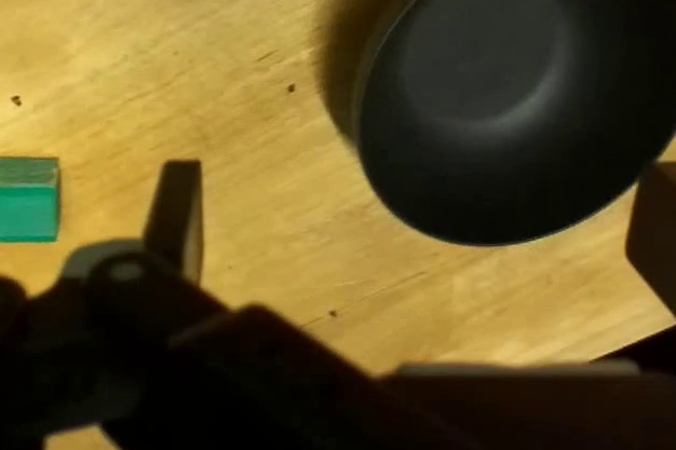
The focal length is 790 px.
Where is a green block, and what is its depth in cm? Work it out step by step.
Pixel: (17, 203)
Edges: (17, 158), (17, 242)
Size in pixels = 242 - 158 = 84 px
Actual size ≈ 4.5 cm
Depth = focal length * actual size / size in pixels = 790 * 4.5 / 84 = 42.3 cm
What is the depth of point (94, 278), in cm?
11.1
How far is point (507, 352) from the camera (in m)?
0.541
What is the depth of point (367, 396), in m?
0.082
